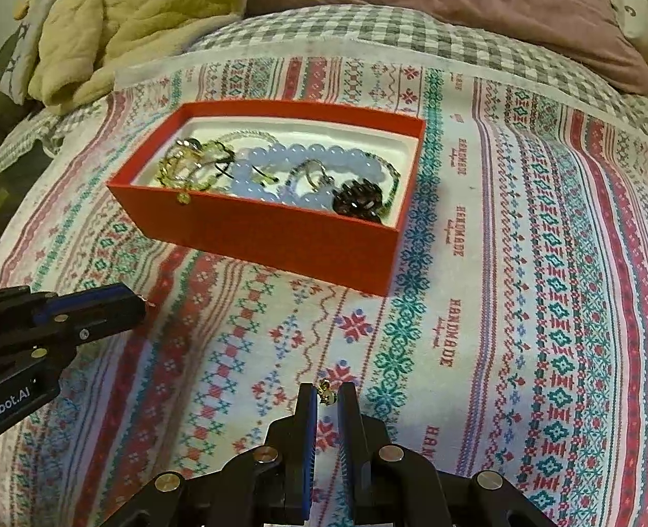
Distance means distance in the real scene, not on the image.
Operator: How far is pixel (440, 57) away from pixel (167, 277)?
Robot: 13.6 inches.
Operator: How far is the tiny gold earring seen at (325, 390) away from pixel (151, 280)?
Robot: 5.2 inches.
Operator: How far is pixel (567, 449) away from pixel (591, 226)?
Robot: 6.5 inches.
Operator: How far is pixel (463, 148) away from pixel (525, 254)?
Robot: 4.0 inches.
